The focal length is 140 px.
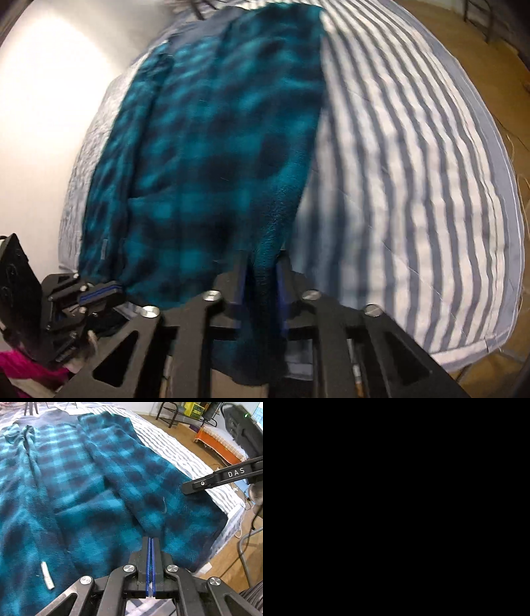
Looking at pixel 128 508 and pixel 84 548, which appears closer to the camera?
pixel 84 548

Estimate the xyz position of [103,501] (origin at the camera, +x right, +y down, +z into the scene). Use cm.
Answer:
(-4.2, -1.2, 20.4)

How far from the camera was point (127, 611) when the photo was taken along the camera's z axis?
0.406ft

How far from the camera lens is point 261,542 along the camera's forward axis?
0.705 meters

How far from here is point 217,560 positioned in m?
0.573

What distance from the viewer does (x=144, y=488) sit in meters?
0.232

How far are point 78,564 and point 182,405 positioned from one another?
276.8cm

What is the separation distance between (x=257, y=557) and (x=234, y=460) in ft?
4.164

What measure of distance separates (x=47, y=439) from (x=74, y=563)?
1.098 feet

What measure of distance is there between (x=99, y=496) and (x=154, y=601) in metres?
0.171

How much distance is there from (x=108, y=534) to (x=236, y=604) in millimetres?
159

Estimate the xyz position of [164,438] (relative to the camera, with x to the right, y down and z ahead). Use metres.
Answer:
(0.117, -0.264, 0.445)

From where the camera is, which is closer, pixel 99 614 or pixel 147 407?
pixel 99 614

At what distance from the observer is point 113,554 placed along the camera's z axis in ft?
0.525

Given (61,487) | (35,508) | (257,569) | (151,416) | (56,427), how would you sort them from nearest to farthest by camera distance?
(35,508) < (61,487) < (56,427) < (257,569) < (151,416)

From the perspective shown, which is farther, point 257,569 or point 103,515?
point 257,569

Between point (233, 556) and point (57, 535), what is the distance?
85.7 centimetres

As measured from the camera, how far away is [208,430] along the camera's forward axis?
1.394 m

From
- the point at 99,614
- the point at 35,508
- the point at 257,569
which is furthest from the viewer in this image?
the point at 257,569

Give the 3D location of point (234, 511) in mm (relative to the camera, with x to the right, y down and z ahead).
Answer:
(269, 7, 286)

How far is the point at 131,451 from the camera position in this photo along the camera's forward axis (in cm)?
29.5

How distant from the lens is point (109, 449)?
0.291 meters

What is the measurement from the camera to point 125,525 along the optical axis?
7.50 inches
